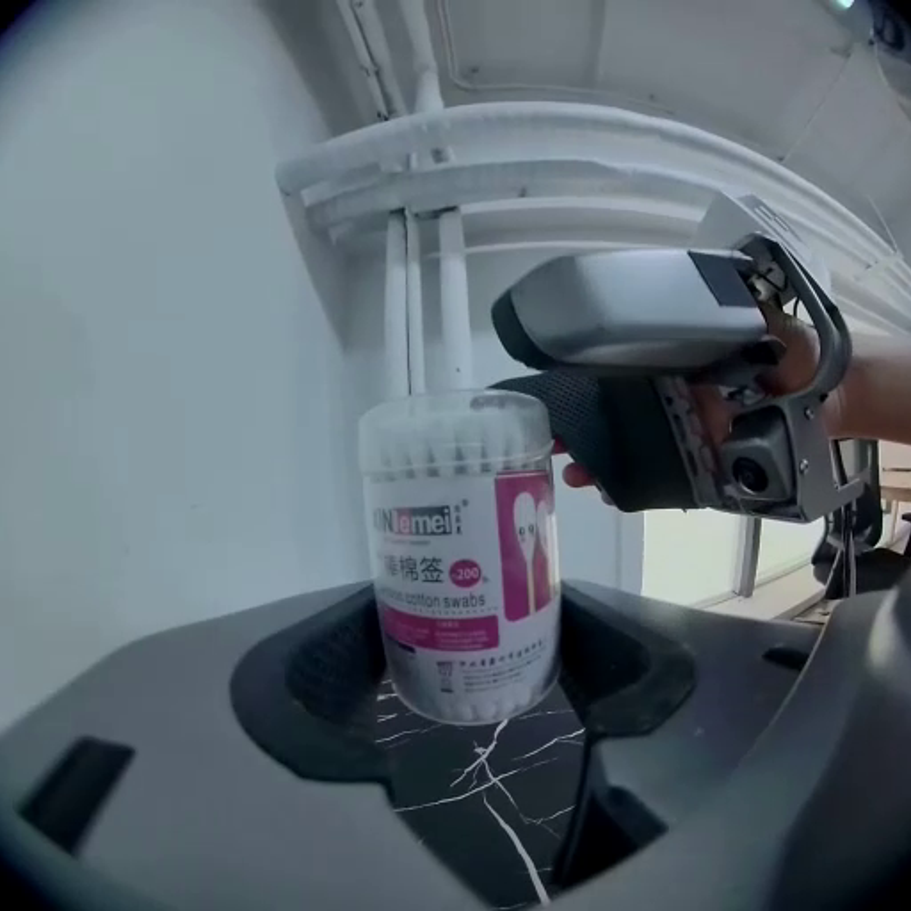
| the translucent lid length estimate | 2 inches |
